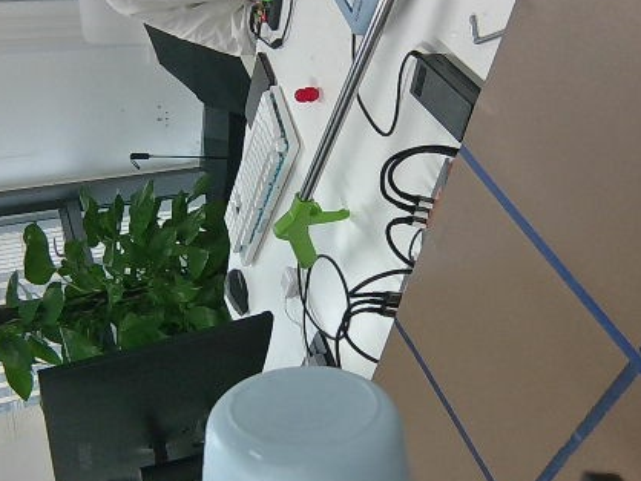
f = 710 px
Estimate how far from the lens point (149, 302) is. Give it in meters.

About 2.90 meters from the camera.

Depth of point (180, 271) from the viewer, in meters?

That's 2.92 meters.

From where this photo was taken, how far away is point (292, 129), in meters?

About 1.14 meters from the camera.

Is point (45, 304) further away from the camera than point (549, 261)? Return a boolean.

True

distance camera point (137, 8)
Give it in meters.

Its depth is about 1.43 meters.

